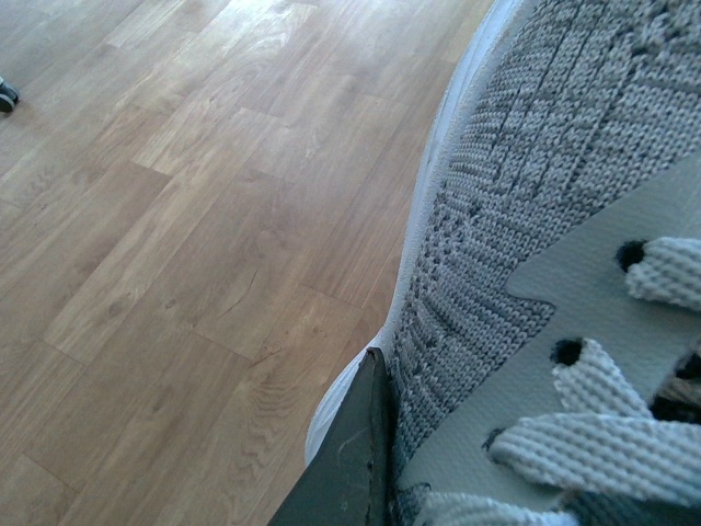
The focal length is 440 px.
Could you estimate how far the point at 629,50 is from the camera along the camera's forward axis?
0.061 m

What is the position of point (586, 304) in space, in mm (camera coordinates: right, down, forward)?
(32, 5, 58)

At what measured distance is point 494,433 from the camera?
6.2 centimetres

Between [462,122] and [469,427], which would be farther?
[462,122]

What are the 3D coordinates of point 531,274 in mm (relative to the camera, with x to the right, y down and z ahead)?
(26, 1, 63)

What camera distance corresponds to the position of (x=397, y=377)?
82 mm

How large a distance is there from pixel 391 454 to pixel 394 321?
1.20 inches

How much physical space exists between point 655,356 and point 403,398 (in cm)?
3.9

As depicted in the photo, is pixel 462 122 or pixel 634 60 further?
pixel 462 122

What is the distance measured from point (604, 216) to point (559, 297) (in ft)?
0.040

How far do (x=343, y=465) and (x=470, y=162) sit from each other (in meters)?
0.056

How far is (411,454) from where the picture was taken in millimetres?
71

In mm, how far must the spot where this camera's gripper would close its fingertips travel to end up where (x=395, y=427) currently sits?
26

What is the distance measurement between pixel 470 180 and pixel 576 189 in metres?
0.020

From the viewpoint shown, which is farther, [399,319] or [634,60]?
[399,319]

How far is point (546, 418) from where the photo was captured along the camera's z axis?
5.8cm

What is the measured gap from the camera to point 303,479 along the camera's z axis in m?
0.061

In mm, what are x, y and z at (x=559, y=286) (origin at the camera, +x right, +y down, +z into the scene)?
(29, 2, 60)

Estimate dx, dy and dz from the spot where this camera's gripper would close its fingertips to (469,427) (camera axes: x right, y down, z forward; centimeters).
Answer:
(0.9, 0.2, -3.7)

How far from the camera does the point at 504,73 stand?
8.0 cm

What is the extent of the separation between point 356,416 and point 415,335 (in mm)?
18

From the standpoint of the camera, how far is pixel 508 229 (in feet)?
0.220

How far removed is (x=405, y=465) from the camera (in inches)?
2.78
